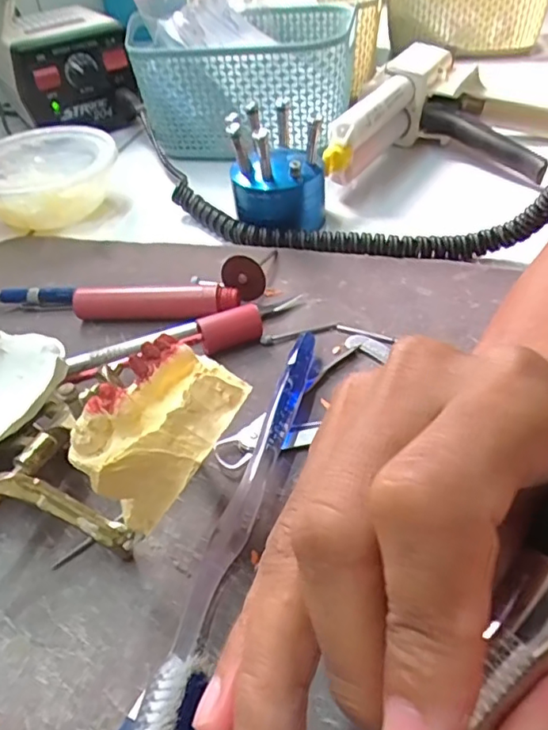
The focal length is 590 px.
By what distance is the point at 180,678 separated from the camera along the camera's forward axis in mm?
163

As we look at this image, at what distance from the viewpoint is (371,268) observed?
13.13 inches

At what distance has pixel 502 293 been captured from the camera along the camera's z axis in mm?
306

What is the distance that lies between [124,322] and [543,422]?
0.801ft

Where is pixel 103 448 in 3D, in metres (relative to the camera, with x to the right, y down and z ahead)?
(-0.048, 0.024, 0.166)

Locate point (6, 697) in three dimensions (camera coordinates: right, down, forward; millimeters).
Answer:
(-82, 101, 179)

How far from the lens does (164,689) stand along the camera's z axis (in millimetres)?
164

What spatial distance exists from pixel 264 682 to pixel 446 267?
0.264m

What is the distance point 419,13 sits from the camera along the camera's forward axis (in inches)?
23.94

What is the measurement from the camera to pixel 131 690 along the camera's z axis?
17.8 centimetres

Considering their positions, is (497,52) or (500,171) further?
(497,52)

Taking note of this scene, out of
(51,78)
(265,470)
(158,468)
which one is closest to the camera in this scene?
(158,468)

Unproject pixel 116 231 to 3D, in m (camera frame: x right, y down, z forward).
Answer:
(-0.110, -0.093, 0.408)

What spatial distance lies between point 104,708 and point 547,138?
1.489 ft

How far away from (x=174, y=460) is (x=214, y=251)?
0.721ft

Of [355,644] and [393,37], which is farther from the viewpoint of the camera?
[393,37]

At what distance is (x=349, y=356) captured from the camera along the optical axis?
27.9 cm

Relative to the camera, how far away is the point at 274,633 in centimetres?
11.4

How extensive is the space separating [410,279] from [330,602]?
0.797 feet

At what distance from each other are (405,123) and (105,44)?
25.8 cm

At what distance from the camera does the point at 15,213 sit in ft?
1.263

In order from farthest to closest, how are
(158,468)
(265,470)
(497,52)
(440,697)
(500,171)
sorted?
(497,52) > (500,171) > (265,470) > (158,468) > (440,697)

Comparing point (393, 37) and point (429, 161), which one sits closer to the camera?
point (429, 161)
